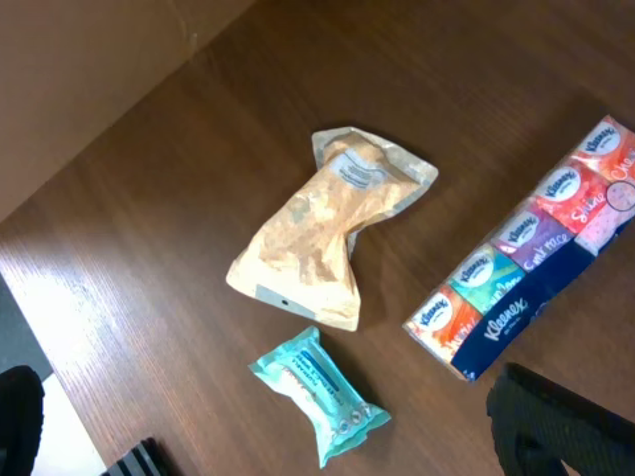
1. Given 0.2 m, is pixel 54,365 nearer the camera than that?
no
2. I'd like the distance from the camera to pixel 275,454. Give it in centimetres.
Its depth is about 42.8 cm.
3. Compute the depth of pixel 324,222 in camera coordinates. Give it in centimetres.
45.5 cm, roughly.
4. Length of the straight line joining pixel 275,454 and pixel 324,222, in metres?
0.240 m or so.
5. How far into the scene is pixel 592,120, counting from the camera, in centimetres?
The depth is 46.5 cm.
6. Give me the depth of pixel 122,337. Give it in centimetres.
48.0 cm from the camera.
